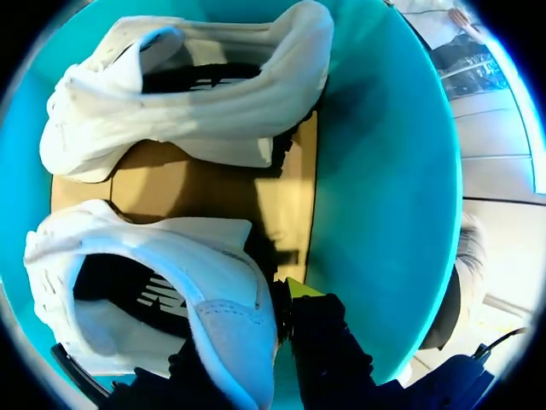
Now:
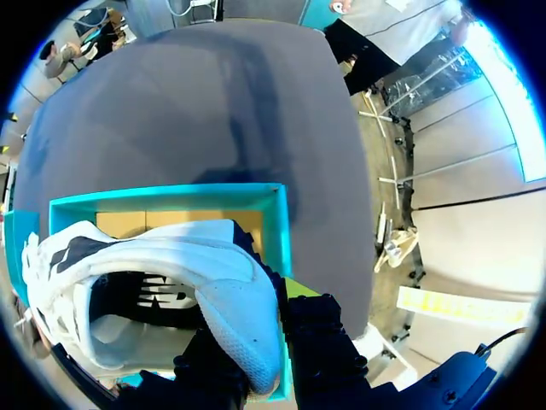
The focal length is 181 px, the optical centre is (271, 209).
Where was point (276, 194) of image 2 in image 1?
[390, 11]
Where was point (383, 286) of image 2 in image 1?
hidden
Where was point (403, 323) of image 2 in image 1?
hidden
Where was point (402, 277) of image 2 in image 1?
hidden
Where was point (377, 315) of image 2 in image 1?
hidden
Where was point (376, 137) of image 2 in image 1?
hidden
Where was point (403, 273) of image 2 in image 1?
hidden
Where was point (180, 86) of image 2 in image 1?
out of view
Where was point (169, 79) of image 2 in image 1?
out of view
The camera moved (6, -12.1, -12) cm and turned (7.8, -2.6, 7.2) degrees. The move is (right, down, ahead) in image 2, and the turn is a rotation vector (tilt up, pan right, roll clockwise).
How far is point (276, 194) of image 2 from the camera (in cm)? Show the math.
Match in image 1: (390, 11)
Lens distortion: too large to triangulate
Depth by eye ≈ 17.3 cm
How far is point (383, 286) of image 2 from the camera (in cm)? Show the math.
Match in image 1: hidden, so can't triangulate
Depth by eye ≈ 120.8 cm
